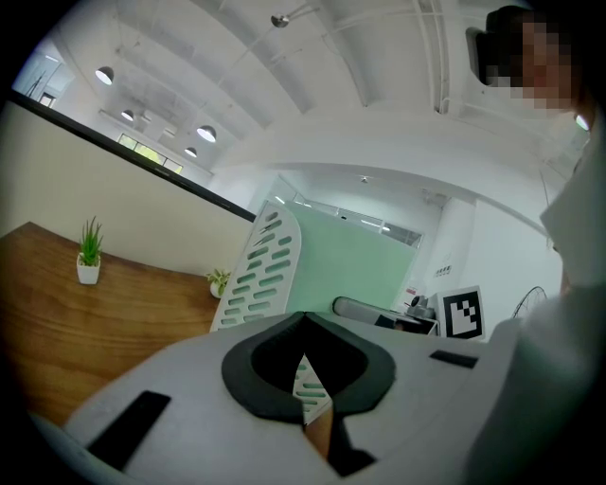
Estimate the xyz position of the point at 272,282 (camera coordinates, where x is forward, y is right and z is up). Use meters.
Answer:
(0.208, -0.048, -0.063)

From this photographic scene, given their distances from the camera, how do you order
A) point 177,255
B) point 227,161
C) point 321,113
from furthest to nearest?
point 227,161
point 321,113
point 177,255

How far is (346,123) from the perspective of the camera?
184.0 cm

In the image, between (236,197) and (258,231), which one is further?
(236,197)

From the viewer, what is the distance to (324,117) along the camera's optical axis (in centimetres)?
215.7

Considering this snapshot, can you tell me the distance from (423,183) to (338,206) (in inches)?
97.45

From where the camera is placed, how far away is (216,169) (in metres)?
4.569

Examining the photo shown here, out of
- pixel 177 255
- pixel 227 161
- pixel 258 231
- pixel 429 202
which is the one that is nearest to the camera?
pixel 258 231

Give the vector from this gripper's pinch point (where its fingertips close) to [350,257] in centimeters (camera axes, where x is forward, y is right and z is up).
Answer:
(8.8, 5.9, 3.1)

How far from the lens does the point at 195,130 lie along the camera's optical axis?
11.692 ft

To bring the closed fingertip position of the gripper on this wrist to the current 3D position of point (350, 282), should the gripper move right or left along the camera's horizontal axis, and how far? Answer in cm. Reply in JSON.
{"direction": "right", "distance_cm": 5.8}

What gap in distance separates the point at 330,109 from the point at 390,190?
2.226 metres

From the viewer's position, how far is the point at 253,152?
10.437 feet

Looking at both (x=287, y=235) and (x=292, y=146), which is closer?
(x=287, y=235)

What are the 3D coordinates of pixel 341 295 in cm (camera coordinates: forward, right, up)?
(19.0, 5.3, -7.6)

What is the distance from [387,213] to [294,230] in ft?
11.233

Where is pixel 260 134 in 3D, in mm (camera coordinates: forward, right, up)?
(3319, -1183, 2938)

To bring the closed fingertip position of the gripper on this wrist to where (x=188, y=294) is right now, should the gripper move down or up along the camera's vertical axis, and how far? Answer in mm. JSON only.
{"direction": "down", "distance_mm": 94}

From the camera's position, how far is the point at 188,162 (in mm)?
4301

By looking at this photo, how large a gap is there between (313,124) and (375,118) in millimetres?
1164

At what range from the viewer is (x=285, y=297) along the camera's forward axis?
19.3 centimetres

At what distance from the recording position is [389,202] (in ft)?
9.812

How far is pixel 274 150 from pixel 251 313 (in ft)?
10.578

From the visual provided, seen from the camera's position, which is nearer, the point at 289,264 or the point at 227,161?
the point at 289,264

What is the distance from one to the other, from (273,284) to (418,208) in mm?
3623

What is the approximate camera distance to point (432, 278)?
156.3 cm

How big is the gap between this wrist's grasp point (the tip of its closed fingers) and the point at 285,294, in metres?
0.094
